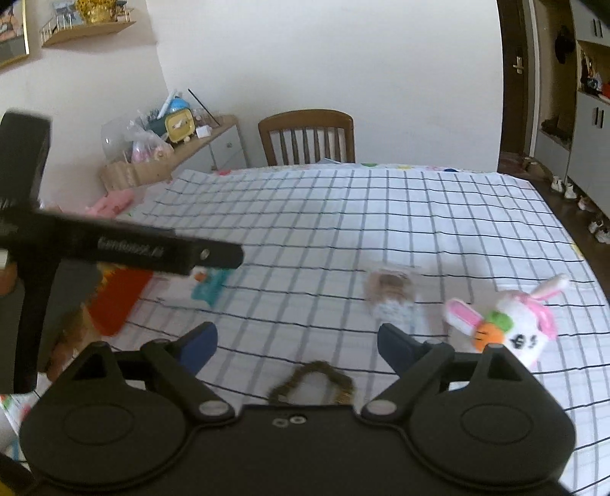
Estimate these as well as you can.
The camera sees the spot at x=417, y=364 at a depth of 7.5 cm.
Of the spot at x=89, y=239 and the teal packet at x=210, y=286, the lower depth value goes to the spot at x=89, y=239.
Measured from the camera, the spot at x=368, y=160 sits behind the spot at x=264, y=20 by 36.6 cm.
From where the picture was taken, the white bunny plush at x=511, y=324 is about 16.9 cm away.
